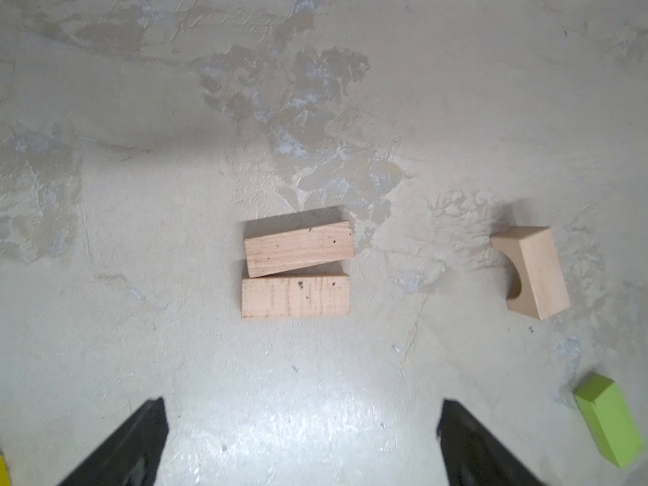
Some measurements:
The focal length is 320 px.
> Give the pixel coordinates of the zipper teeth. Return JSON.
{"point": null}
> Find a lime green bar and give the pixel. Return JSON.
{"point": [608, 420]}
